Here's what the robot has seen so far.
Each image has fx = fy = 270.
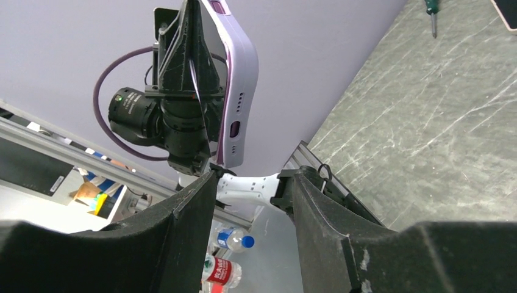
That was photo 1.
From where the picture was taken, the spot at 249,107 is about one hundred twenty-one millimetres away.
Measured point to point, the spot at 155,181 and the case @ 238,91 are six hundred sixty-eight millimetres apart.
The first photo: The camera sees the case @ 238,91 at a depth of one hundred twelve millimetres.
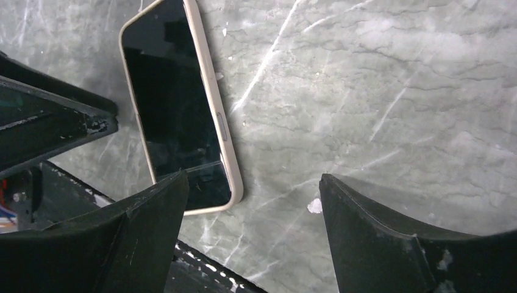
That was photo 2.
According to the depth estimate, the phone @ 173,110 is one hundred eighty-six millimetres from the camera.
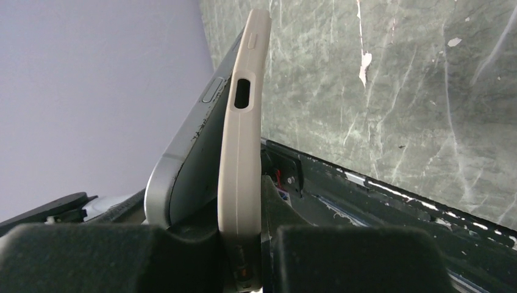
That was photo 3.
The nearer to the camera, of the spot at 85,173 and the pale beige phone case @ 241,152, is the pale beige phone case @ 241,152.
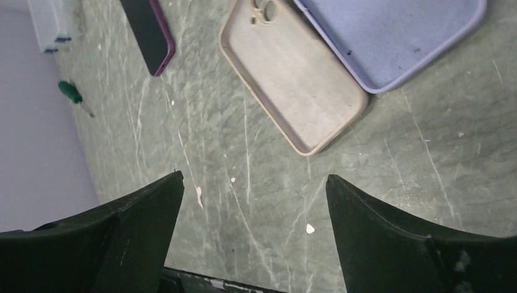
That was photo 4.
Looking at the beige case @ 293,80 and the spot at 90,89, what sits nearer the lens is the beige case @ 293,80.
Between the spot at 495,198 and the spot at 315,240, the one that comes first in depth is the spot at 495,198.
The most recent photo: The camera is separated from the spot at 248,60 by two hundred fifty-two millimetres.
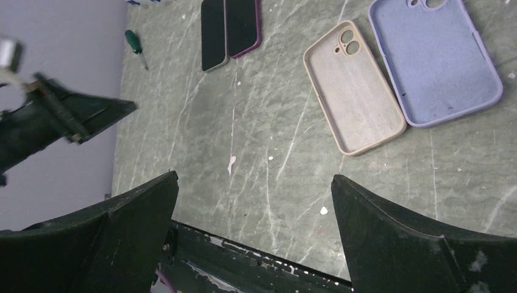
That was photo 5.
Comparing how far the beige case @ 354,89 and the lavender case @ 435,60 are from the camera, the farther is the beige case.
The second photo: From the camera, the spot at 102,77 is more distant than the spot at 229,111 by fifty-nine millimetres.
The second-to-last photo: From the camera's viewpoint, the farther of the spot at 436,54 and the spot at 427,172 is the spot at 427,172.
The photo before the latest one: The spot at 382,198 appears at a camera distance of one hundred ninety-six millimetres.
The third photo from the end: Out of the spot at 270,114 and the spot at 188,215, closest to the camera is the spot at 188,215.
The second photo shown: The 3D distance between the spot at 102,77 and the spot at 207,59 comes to one hundred twenty-eight millimetres.
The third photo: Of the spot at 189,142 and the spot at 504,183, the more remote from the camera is the spot at 504,183.
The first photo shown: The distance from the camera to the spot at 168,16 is three hundred sixteen millimetres.
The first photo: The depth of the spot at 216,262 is six hundred seventy-nine millimetres.
